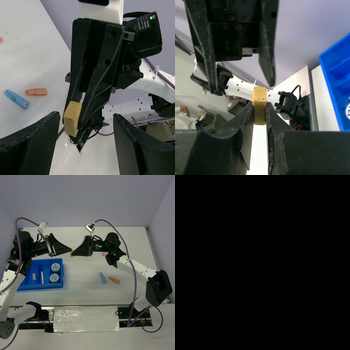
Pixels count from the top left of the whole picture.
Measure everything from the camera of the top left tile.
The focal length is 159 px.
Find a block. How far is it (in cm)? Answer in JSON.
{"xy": [72, 118], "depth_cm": 16.0}
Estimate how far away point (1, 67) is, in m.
0.50
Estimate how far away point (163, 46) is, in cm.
68.0
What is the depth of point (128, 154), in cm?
8.6
